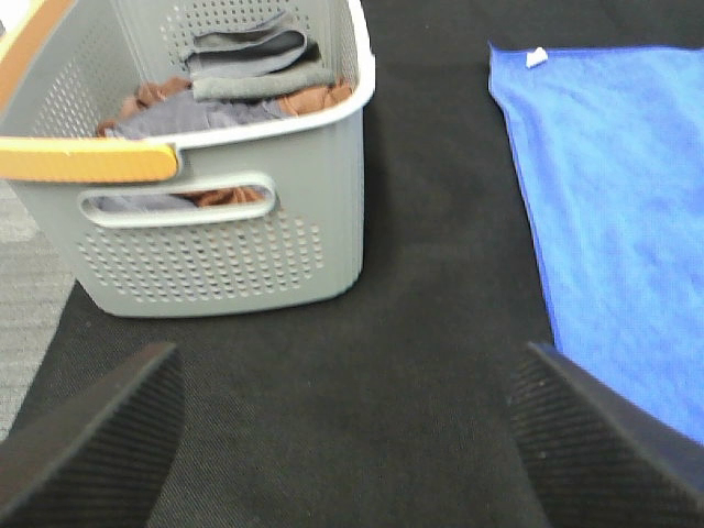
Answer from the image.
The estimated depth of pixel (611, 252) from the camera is 47.4 centimetres.
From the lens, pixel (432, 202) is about 53.0 centimetres away.
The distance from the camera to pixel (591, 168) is 55.1 centimetres.
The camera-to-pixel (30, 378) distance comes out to 42.8 centimetres.
